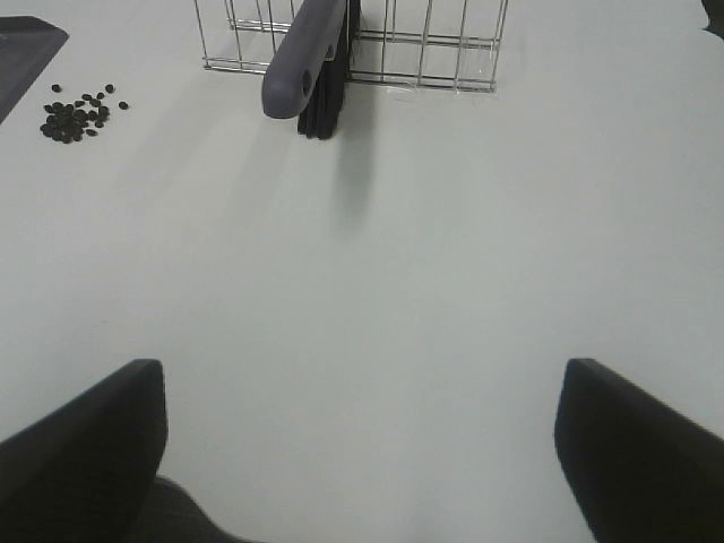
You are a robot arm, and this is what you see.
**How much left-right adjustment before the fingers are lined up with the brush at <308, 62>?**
29 millimetres to the left

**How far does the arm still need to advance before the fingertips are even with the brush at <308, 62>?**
287 millimetres

